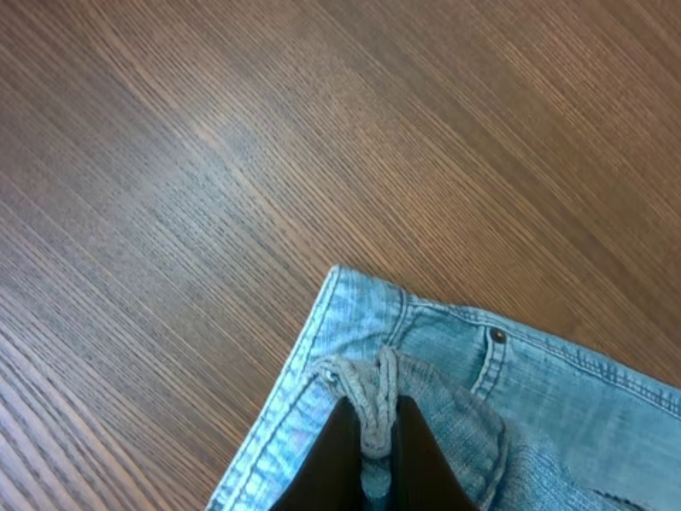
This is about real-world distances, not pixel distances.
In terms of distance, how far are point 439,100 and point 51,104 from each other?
0.685 ft

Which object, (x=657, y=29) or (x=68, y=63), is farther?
(x=657, y=29)

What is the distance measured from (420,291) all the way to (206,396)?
0.125m

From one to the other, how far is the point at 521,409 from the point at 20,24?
0.338 m

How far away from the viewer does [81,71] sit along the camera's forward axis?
0.252 meters

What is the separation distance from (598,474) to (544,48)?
26.4 centimetres

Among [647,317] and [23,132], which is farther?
[647,317]

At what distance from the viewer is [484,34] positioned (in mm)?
282

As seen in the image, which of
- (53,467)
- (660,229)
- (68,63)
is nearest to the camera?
(53,467)

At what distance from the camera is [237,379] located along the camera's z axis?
0.240 meters

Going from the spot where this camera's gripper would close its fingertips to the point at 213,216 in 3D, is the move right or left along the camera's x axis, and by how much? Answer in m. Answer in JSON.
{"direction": "left", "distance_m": 0.074}

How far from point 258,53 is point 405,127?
0.092m

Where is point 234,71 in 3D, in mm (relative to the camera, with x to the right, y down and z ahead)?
(-58, -102, 261)

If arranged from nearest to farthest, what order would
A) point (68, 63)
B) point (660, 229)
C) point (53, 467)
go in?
1. point (53, 467)
2. point (68, 63)
3. point (660, 229)

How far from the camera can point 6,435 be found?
0.227 metres

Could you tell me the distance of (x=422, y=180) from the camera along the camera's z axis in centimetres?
26.5

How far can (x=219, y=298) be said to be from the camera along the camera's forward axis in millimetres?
244

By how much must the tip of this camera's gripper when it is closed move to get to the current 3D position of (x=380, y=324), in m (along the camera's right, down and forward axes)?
(0.014, 0.003, 0.149)

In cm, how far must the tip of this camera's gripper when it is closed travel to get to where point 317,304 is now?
15.5

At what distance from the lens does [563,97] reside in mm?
283

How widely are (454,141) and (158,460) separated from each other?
0.233 m

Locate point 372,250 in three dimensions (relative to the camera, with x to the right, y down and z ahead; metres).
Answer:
(0.018, -0.003, 0.257)

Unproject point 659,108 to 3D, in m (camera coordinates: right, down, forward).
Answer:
(0.215, -0.099, 0.290)

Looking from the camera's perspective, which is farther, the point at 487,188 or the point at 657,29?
the point at 657,29

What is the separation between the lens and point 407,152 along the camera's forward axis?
266mm

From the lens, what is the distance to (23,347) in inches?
9.14

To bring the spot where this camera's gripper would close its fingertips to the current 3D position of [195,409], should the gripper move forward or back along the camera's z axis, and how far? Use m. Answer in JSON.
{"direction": "forward", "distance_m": 0.141}
